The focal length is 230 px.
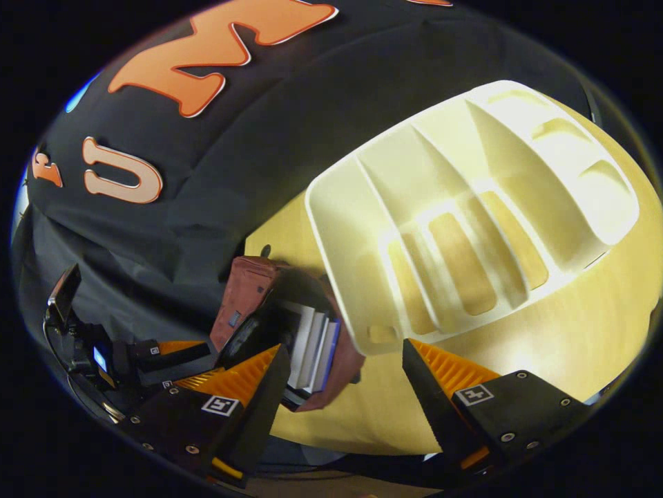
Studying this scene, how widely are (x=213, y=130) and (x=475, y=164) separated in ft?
1.59

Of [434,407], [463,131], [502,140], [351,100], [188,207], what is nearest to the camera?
[434,407]

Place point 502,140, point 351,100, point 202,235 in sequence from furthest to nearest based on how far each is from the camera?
1. point 202,235
2. point 351,100
3. point 502,140

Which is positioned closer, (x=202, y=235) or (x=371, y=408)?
(x=371, y=408)

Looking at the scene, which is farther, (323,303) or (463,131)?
(323,303)

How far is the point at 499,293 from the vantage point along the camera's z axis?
250 millimetres

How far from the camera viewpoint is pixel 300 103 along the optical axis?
0.35m

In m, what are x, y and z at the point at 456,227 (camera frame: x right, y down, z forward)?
(0.201, -0.041, 0.316)

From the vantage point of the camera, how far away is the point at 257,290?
41.9cm

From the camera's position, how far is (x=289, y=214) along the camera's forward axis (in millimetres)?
684

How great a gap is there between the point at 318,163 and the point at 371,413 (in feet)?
2.19

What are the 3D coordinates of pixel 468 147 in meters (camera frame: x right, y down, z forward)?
(0.182, -0.155, 0.225)

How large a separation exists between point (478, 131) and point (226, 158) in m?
0.50

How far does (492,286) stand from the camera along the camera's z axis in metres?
0.26

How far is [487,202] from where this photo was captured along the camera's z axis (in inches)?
11.29

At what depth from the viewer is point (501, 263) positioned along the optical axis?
257 mm

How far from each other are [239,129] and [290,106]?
0.12 meters

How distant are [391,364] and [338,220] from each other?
0.29 metres

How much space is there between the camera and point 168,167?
1.276 ft

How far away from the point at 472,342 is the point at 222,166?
64.4 centimetres

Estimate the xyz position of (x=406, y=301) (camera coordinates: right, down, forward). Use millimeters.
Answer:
(121, 95, 334)

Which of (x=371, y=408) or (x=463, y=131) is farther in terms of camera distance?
(x=371, y=408)

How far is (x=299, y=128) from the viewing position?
417mm
